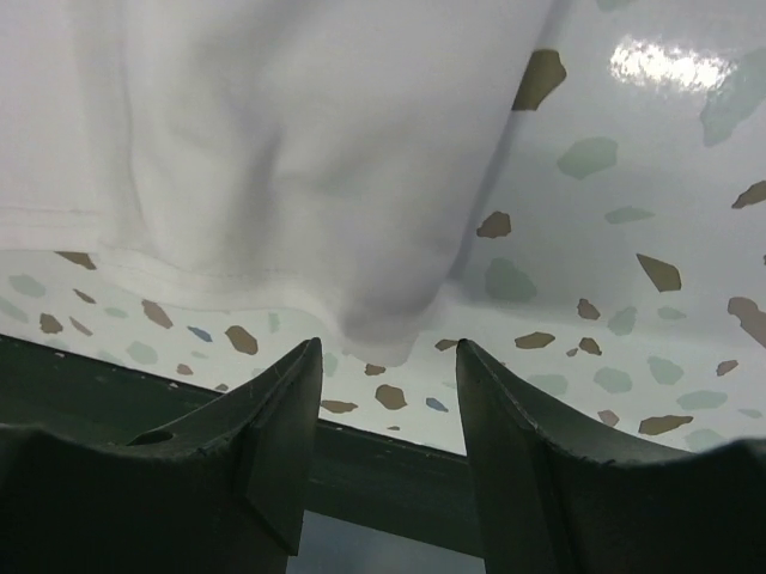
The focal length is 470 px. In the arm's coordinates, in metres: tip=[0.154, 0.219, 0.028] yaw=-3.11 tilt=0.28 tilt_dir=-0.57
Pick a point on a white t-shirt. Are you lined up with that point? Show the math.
White t-shirt: pixel (245, 154)
Going straight down, the gripper lands at: (397, 321)
Offset right in the image ~ -0.043 m
Offset up in the image ~ 0.055 m
Image right, in the arm's axes = (cos(yaw), sin(yaw)) = (cos(-3.11), sin(-3.11)) = (-1.000, -0.032)
Image up, in the arm's axes = (-sin(yaw), cos(yaw)) = (0.032, -1.000)
Move = offset right * image right + offset up * image up = -0.043 * (-1.000, -0.032) + 0.055 * (0.032, -1.000) = (0.045, -0.054) m
Target = tip + move = (0.154, 0.219) + (0.045, -0.054) = (0.199, 0.165) m
Length of the move = sqrt(0.045**2 + (-0.054)**2) = 0.070 m
Lined up (within 0.02 m)? 0.070 >= 0.02, so no
